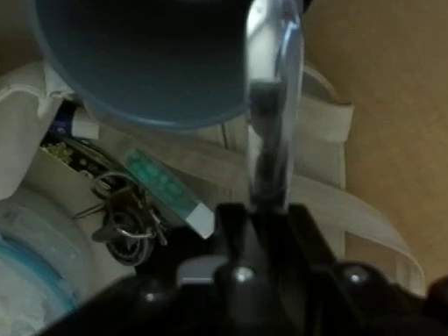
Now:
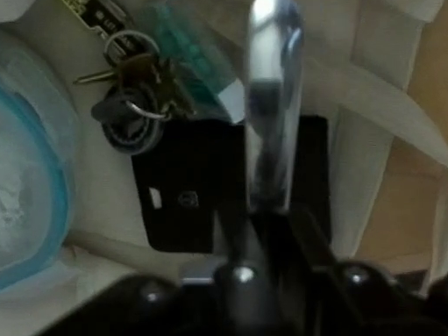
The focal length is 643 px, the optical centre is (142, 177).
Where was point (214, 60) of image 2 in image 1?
[180, 186]
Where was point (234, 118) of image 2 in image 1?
[204, 235]
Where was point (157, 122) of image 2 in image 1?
[146, 239]
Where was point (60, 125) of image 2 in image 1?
[64, 262]
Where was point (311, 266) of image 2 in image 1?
on the gripper
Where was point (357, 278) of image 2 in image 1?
on the gripper
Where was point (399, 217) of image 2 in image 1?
hidden
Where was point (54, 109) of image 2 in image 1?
[58, 249]
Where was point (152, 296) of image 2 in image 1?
on the gripper
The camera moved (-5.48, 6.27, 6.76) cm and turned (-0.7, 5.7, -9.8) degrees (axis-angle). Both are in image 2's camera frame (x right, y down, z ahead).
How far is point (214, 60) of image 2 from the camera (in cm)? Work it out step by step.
In image 1: (180, 186)
Lens distortion: small
With the camera's turn undone = (180, 186) rotated by (0.7, -5.7, 9.8) degrees = (115, 179)
Shift in y = 179 - 60 = 119 px
Pixels from centre = 179 - 177 = 2 px
Depth = (focal length × move down - pixels from centre × move ahead) / shift = (643 × 6.27 - 2 × 6.76) / 119 = (4031.61 - 13.52) / 119 = 4018.09 / 119 = 33.8 cm
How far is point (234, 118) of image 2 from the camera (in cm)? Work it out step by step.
In image 1: (204, 235)
Lens distortion: small
With the camera's turn undone = (204, 235) rotated by (0.7, -5.7, 9.8) degrees = (130, 231)
Shift in y = 231 - 118 = 113 px
Pixels from centre = 231 - 177 = 54 px
Depth = (focal length × move down - pixels from centre × move ahead) / shift = (643 × 6.27 - 54 × 6.76) / 113 = (4031.61 - 365.04) / 113 = 3666.57 / 113 = 32.4 cm
